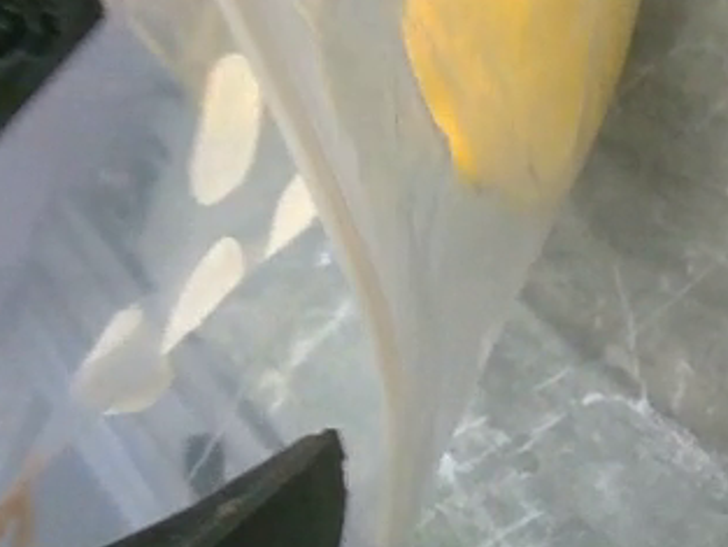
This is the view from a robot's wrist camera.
How far into the scene is the spot at (194, 527), counting from the camera (mm)? Format: JSON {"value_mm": 112}
Distance of the spot at (640, 40) from the lens (mm)? Format: JSON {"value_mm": 304}
Does the spot at (629, 64) or the spot at (68, 431) sit farther from the camera? Format: JSON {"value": "spot at (68, 431)"}
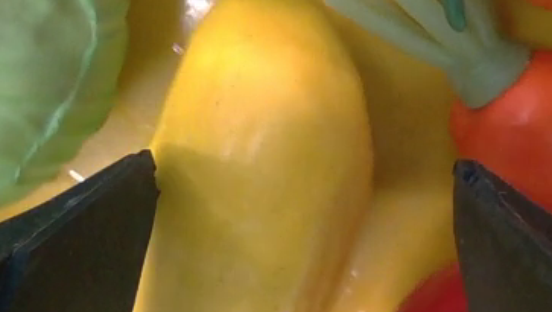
How far into the scene is the spot at (271, 187), counting from the camera (mm)? Format: JSON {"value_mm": 149}
Distance of the spot at (520, 282) from the lens (mm)? Format: JSON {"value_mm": 96}
Does the spot at (154, 286) or the spot at (405, 85) sit farther from the camera? Format: JSON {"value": "spot at (405, 85)"}
